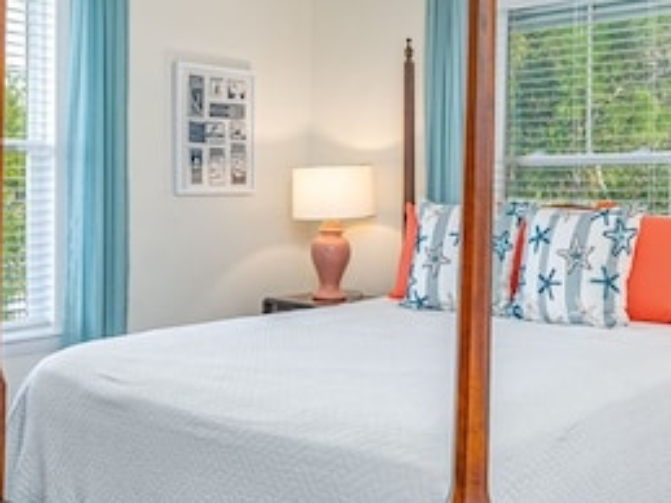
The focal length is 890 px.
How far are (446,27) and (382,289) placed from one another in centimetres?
136

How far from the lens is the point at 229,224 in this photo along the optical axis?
4481mm

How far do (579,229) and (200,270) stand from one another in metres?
1.89

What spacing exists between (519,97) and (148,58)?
1.73 m

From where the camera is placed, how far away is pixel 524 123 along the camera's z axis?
4129 mm

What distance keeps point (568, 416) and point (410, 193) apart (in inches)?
95.7

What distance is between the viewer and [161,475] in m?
2.12

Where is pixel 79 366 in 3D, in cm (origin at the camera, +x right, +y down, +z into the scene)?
(-71, 31, 244)

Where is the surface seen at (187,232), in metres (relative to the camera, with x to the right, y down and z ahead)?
(-0.72, -0.10, 4.28)

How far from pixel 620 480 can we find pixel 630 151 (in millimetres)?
2077

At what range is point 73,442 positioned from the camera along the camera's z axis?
234 centimetres

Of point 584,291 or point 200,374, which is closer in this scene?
point 200,374

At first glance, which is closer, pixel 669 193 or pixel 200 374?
pixel 200 374

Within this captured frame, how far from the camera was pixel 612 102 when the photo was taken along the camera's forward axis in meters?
3.88

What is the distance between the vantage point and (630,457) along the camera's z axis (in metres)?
2.16

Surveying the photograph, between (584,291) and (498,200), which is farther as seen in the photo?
(498,200)

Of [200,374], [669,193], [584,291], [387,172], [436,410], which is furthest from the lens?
[387,172]

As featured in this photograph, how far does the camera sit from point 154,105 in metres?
4.08

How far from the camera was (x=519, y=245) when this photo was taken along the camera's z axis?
134 inches

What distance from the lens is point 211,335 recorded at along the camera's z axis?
9.38 ft

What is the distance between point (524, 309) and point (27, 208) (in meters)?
2.07

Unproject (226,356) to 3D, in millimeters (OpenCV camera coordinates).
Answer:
(-313, 296, 2552)

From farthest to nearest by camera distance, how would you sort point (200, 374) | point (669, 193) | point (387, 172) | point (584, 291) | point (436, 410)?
1. point (387, 172)
2. point (669, 193)
3. point (584, 291)
4. point (200, 374)
5. point (436, 410)
